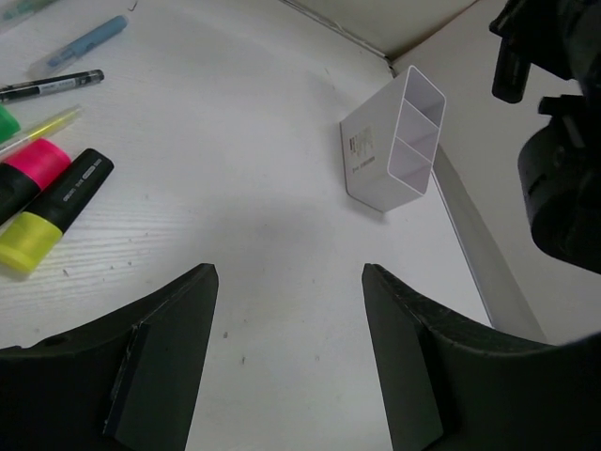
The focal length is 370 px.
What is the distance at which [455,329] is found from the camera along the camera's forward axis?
0.260 ft

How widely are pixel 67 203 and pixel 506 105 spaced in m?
0.81

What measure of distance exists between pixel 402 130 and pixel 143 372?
52.0 centimetres

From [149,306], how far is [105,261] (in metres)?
0.20

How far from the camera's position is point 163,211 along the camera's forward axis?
0.32 meters

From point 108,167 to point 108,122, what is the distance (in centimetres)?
5.1

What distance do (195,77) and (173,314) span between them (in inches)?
14.41

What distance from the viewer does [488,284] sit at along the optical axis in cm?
77.5

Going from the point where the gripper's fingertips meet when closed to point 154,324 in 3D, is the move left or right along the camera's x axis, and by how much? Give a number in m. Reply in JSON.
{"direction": "left", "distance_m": 0.030}

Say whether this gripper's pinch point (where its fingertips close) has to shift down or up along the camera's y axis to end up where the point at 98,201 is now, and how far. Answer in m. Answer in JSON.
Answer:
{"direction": "up", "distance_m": 0.039}

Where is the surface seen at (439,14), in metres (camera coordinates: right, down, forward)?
(0.299, -0.473, 0.796)

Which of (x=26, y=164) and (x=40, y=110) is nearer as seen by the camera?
(x=26, y=164)

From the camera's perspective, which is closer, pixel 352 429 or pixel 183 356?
pixel 183 356

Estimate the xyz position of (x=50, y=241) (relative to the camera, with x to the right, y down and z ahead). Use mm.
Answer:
(-166, 7, 239)

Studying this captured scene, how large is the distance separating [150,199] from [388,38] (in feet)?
2.43

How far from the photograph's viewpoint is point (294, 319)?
373 mm

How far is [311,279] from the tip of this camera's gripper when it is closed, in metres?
0.26

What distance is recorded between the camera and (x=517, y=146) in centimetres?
74.4

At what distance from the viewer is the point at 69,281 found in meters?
0.25

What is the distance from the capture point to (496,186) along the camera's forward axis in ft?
2.52

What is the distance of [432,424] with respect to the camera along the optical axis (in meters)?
0.07

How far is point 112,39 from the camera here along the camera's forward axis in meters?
0.34

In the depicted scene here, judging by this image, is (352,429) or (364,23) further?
(364,23)

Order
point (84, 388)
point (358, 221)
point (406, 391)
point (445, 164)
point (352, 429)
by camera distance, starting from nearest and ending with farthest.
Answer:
point (84, 388) → point (406, 391) → point (352, 429) → point (358, 221) → point (445, 164)

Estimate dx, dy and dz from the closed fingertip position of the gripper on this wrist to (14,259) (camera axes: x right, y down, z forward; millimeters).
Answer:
(-169, 1, 71)

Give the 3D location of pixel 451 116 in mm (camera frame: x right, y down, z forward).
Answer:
(331, -254, 817)

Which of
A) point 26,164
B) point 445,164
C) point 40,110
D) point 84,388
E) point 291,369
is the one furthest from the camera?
point 445,164
